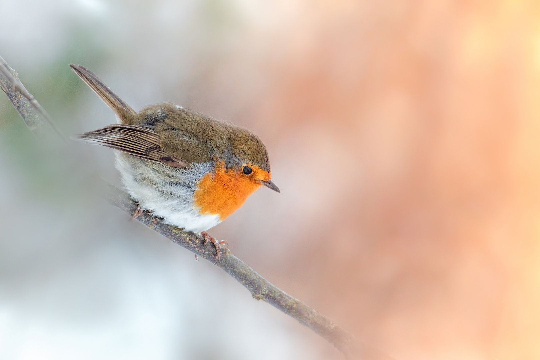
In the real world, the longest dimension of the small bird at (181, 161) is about 125 mm.
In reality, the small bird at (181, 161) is 57 mm wide.
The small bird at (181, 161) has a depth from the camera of 218 mm.
